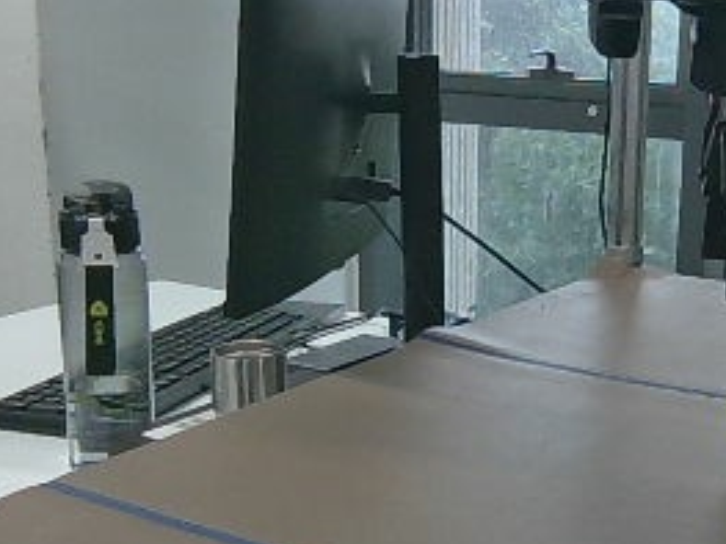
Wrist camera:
Compute the norm of the vector from the spot at (194, 338) to the spot at (650, 376). Give it in millimeters.
Answer: 604 mm
I'd like the distance from the camera to the spot at (189, 318). Give it in millimeters.
Answer: 1528 mm
Guess how far the spot at (650, 376) is from the lens. Give it in millimeters.
Answer: 986 mm
Does the gap between the lens and the spot at (274, 404) exceed 440 mm? (yes/no)
Answer: yes
